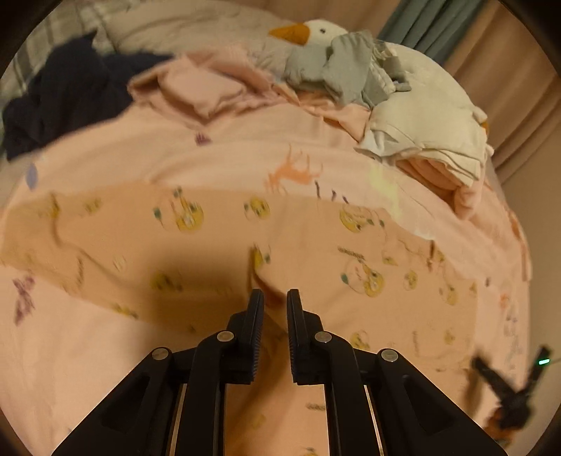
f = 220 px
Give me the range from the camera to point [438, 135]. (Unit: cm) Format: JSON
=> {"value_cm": 26.1}
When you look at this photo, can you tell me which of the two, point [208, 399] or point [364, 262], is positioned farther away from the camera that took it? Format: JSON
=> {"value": "point [364, 262]"}
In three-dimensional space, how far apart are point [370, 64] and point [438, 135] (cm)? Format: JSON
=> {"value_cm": 21.2}
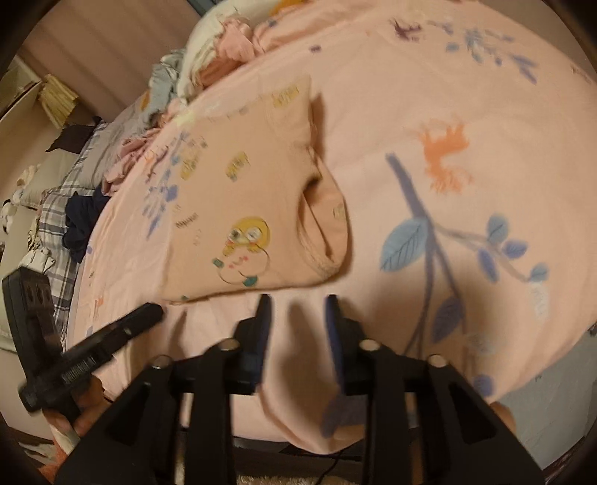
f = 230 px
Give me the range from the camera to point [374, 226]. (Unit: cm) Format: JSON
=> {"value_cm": 14.1}
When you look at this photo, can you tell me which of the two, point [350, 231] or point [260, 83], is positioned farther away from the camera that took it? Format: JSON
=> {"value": "point [260, 83]"}
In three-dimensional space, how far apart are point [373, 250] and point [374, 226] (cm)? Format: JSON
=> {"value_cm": 1.6}
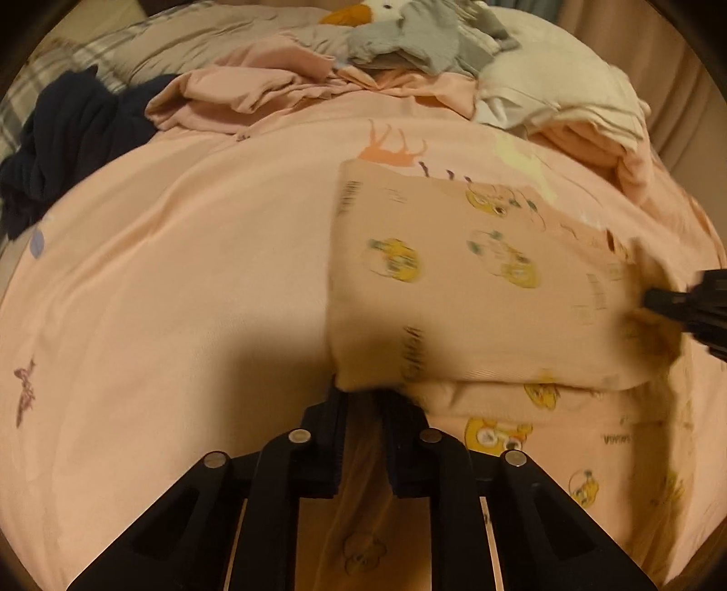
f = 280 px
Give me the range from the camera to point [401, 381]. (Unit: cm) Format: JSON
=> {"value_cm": 10.6}
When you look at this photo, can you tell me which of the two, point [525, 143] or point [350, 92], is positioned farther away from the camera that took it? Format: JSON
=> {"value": "point [350, 92]"}
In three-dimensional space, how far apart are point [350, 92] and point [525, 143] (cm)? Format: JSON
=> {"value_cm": 22.6}
